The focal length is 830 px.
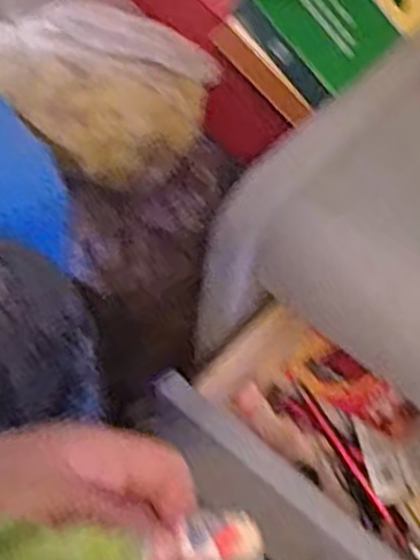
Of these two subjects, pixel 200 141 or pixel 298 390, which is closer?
pixel 298 390

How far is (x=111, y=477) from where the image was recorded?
371 mm

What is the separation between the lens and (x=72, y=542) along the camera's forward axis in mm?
324

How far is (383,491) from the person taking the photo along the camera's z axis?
64.2cm

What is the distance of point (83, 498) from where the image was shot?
364mm

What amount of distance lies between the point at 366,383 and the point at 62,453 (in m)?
0.370

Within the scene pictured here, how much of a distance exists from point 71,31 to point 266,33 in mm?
184

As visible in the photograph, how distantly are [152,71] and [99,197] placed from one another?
12.3 centimetres

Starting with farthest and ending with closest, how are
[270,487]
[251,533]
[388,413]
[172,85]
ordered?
[172,85] > [388,413] > [270,487] > [251,533]

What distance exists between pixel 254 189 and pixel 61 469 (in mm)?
281

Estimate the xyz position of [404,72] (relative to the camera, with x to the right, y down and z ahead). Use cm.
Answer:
(15.8, -16.8, 64.9)

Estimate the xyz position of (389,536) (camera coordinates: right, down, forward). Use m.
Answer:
(0.135, 0.189, 0.638)

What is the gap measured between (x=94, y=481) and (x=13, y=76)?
18.32 inches

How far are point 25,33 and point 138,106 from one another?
115 millimetres

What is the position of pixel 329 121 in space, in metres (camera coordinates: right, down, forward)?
(0.089, -0.119, 0.607)

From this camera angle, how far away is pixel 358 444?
658 millimetres

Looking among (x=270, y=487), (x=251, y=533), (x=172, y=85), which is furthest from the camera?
(x=172, y=85)

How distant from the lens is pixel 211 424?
0.585 m

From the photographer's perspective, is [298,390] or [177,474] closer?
[177,474]

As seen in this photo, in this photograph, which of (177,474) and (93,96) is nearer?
(177,474)

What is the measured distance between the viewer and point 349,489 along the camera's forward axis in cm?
67.2

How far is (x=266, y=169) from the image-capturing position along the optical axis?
1.935 feet

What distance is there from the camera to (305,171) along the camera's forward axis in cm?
59.3
